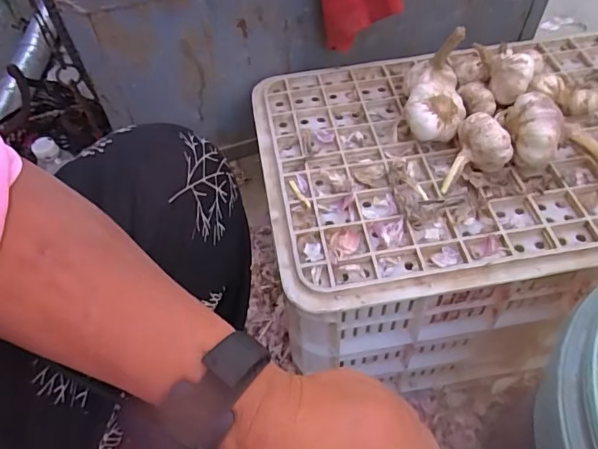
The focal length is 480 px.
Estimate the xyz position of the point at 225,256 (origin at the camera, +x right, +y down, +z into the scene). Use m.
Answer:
(-0.057, 0.025, 0.376)

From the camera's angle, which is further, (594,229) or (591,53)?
(591,53)

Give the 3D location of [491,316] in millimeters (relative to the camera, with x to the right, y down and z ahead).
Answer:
(205, 98, 513)

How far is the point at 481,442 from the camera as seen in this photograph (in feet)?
2.010

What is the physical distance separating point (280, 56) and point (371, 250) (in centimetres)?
31.1

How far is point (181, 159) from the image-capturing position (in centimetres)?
34.4

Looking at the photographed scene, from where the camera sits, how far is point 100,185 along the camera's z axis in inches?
13.11

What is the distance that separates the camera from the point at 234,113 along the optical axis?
26.03 inches

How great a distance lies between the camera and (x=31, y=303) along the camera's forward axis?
24.5cm

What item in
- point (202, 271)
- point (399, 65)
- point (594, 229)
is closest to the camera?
point (202, 271)

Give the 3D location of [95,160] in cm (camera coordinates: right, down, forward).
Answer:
(-14.5, -4.6, 34.4)

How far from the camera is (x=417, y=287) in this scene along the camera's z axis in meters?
0.440

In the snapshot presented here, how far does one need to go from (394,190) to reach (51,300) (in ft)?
1.144

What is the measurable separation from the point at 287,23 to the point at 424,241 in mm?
329

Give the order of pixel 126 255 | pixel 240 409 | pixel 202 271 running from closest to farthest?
pixel 240 409 → pixel 126 255 → pixel 202 271

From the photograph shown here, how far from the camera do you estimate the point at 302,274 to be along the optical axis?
17.68 inches

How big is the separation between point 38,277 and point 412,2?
0.571m

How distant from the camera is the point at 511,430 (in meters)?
0.617

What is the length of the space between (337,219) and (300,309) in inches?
4.04

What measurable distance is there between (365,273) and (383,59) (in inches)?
12.80

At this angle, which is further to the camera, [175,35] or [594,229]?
[175,35]

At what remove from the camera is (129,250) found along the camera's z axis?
0.278 metres

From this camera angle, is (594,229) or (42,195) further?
(594,229)
